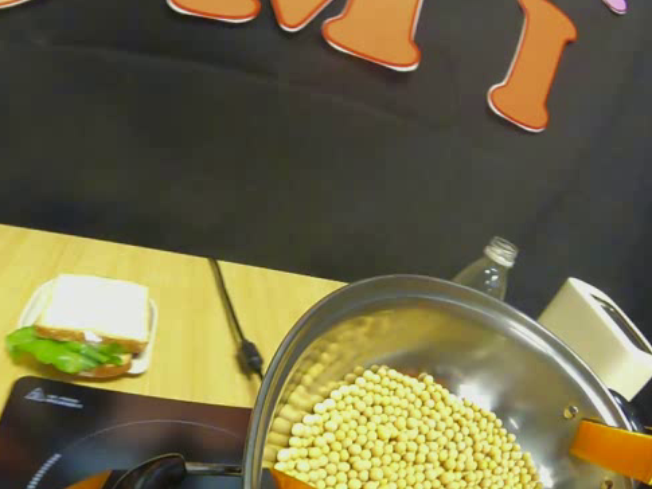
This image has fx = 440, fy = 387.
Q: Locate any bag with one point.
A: I don't see the bag anywhere in the frame.
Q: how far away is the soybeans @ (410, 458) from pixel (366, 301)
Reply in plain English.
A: distance from pixel (366, 301) to the soybeans @ (410, 458) is roughly 104 mm
